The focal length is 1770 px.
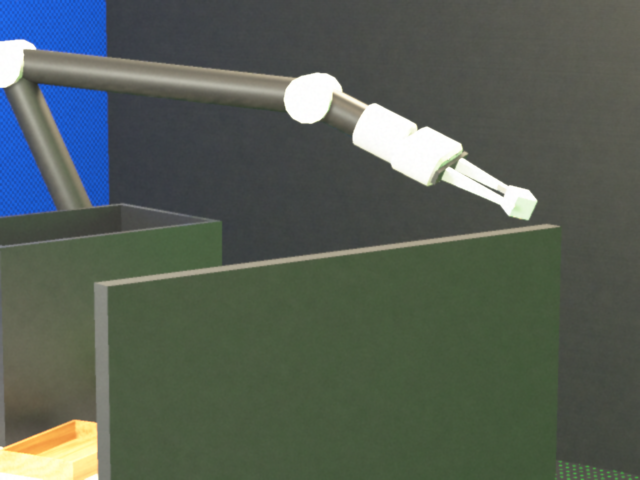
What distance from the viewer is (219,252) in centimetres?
208.1

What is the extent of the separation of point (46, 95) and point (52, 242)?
4.005 meters

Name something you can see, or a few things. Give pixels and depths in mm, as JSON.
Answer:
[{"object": "cube", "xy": [520, 202], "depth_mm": 2110}]

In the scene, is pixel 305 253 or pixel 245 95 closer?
pixel 245 95

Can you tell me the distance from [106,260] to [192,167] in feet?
12.923

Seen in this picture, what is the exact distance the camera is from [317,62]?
5542mm

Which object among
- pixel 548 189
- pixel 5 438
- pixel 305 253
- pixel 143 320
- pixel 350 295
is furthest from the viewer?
pixel 305 253

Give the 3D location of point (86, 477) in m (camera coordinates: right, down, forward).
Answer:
(-0.238, 0.242, 1.806)

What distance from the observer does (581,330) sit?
5104 millimetres

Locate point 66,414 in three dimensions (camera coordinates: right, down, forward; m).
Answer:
(-0.281, 0.193, 1.963)

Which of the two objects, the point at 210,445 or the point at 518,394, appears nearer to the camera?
the point at 210,445

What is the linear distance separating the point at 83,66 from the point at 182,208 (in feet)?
12.192

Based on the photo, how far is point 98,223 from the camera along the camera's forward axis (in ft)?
7.196

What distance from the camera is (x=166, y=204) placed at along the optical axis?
5990mm

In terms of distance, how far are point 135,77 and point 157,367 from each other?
0.827 metres

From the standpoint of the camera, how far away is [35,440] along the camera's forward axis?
6.160 feet

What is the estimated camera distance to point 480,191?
211.2cm

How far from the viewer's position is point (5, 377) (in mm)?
1905
